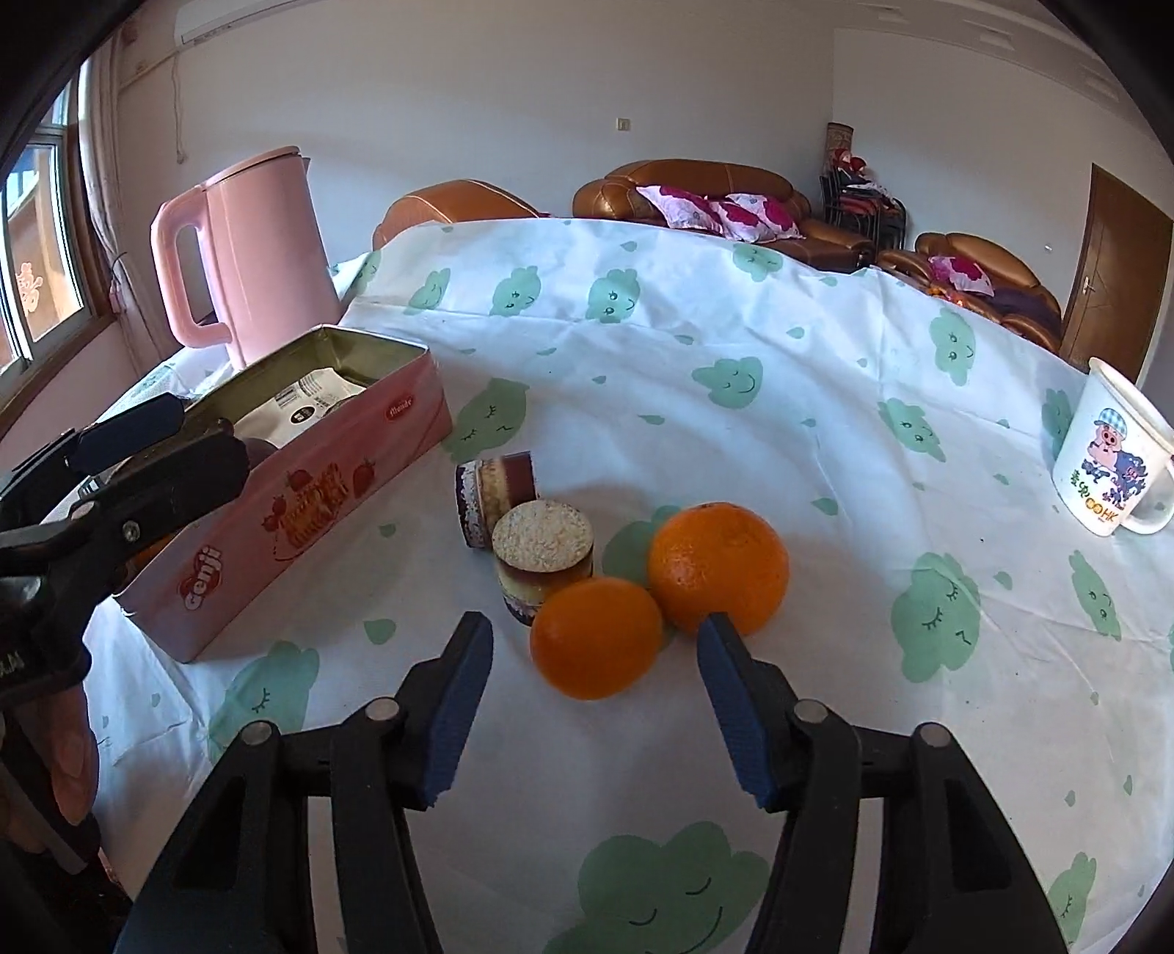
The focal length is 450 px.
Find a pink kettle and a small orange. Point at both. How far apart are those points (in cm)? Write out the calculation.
Pink kettle: at (254, 223), depth ≈ 26.5 cm
Small orange: at (596, 634), depth ≈ 11.8 cm
Offset in the image plane ≈ 43.2 cm
Depth offset = 26.5 − 11.8 = 14.7 cm
Total distance = √(offset in the image plane² + depth offset²) = √(43.2² + 14.7²) = 45.6 cm
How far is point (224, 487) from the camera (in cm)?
8.7
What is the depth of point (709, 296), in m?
0.321
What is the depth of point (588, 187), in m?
2.198
